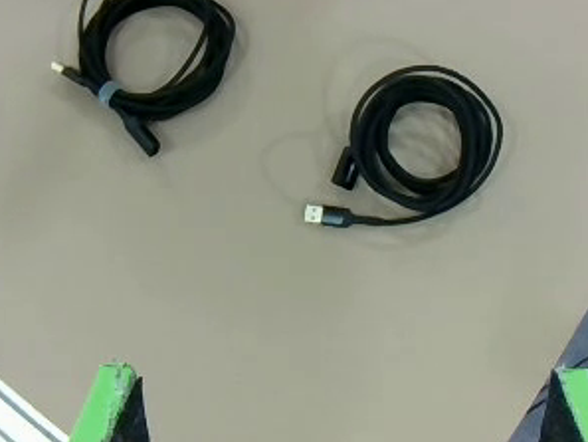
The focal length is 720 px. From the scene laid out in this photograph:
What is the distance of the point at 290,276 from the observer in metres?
0.526

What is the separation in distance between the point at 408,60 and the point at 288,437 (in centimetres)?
30.5

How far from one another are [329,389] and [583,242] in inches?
8.95

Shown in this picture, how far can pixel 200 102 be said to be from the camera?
1.805 ft

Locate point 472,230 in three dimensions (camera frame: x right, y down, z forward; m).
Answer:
(0.135, 0.008, 0.534)

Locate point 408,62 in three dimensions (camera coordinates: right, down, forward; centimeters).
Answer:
(9.1, -12.6, 56.1)

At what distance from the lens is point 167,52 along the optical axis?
560 millimetres

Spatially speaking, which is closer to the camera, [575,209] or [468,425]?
[468,425]

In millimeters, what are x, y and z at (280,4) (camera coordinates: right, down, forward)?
(-12, -176, 570)

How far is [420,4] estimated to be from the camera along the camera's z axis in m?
0.572

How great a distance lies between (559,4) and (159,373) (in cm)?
44.7

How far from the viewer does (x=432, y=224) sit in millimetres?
535

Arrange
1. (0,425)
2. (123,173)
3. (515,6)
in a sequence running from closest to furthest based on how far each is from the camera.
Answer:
(123,173) → (515,6) → (0,425)

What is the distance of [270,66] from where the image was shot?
0.558m

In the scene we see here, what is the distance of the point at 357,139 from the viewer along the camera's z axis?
528mm

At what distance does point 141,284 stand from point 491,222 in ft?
0.877

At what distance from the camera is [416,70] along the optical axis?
0.538 meters

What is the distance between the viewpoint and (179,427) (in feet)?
1.646

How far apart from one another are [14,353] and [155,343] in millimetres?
110

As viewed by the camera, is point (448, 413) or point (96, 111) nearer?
point (448, 413)

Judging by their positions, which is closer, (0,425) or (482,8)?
(482,8)

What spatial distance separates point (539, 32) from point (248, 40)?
9.61 inches

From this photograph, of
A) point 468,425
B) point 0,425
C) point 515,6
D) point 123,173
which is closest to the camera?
point 468,425
